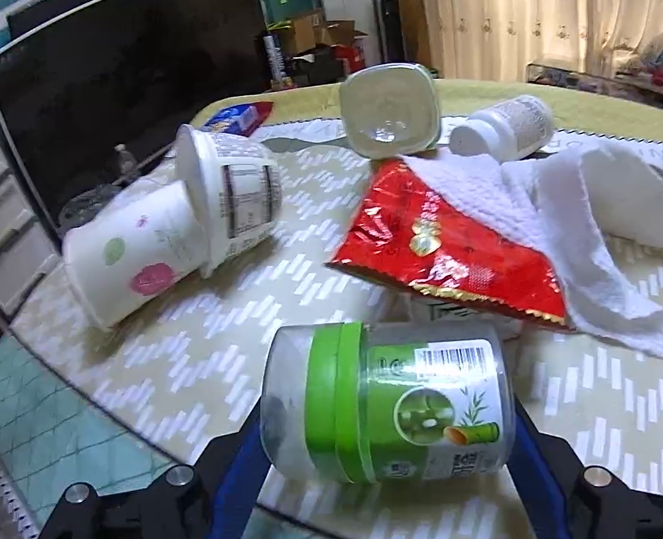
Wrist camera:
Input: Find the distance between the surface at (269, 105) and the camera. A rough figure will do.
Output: roughly 46 centimetres
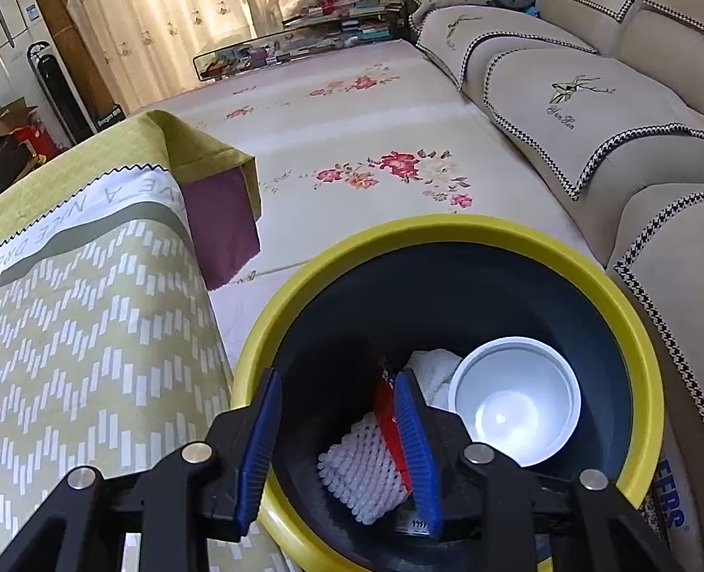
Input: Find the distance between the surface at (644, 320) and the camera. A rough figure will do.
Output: roughly 57 centimetres
